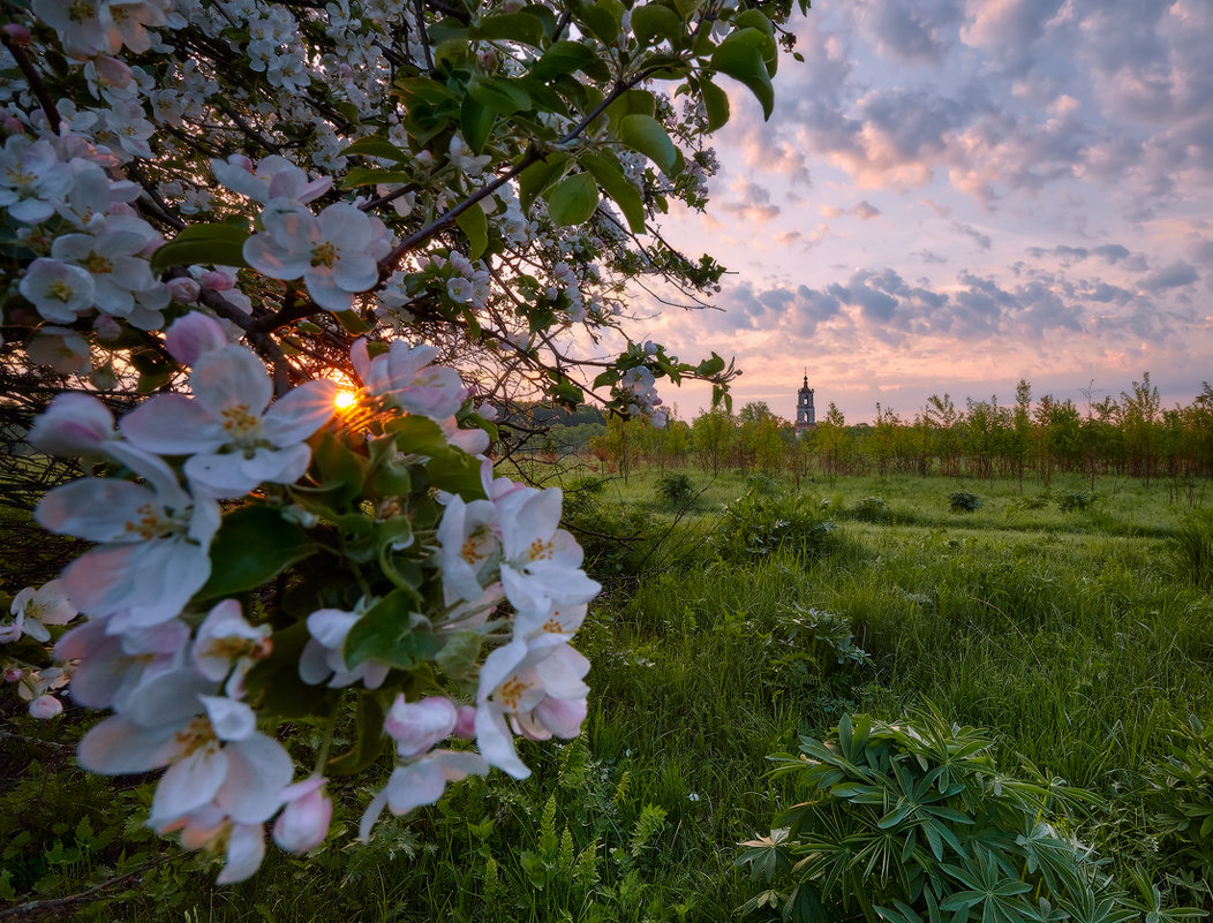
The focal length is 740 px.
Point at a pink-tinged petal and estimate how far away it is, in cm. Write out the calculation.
Location: (95, 509)
Endpoints: (36, 515), (156, 504)
Apparent size = sqrt((156 - 36)^2 + (515 - 504)^2) = 121 px
Real size ≈ 2.4 cm
Distance = focal length * real size / apparent size = 740 * 2.4 / 121 = 14.7 cm
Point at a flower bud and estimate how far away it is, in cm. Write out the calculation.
Location: (303, 816)
Endpoints: (292, 852), (317, 776)
Apparent size = sqrt((317 - 292)^2 + (852 - 776)^2) = 80 px
Real size ≈ 1.6 cm
Distance = focal length * real size / apparent size = 740 * 1.6 / 80 = 14.8 cm
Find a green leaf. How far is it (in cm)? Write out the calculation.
Location: (253, 551)
Endpoints: (194, 595), (294, 524)
Apparent size = sqrt((294 - 194)^2 + (595 - 524)^2) = 123 px
Real size ≈ 2.4 cm
Distance = focal length * real size / apparent size = 740 * 2.4 / 123 = 14.4 cm
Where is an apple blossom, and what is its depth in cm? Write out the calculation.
Location: (233, 423)
Endpoints: (121, 425), (330, 416)
Apparent size = sqrt((330 - 121)^2 + (425 - 416)^2) = 209 px
Real size ≈ 4.3 cm
Distance = focal length * real size / apparent size = 740 * 4.3 / 209 = 15.2 cm
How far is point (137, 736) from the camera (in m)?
0.143
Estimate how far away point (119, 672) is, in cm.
14.6
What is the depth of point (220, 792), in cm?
13.8
